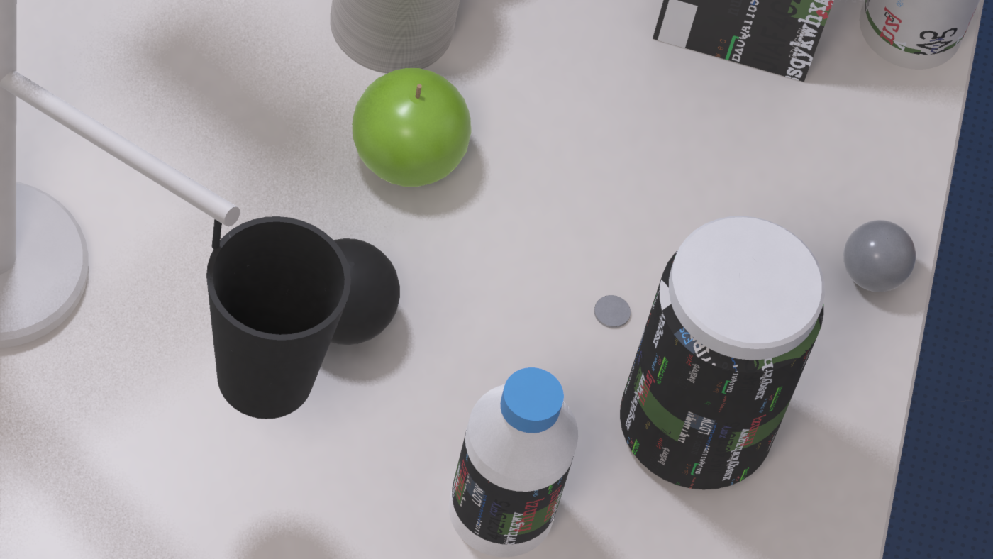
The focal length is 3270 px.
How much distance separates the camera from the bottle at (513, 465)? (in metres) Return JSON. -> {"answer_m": 1.62}
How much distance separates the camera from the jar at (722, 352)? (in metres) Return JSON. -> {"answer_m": 1.62}
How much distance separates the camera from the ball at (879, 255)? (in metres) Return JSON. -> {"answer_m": 1.78}
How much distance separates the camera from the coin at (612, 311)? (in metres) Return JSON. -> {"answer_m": 1.78}
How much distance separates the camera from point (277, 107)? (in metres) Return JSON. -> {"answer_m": 1.83}
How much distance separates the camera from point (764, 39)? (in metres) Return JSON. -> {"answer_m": 1.86}
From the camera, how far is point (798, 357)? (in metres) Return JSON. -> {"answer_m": 1.63}
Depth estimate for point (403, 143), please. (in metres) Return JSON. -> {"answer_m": 1.76}
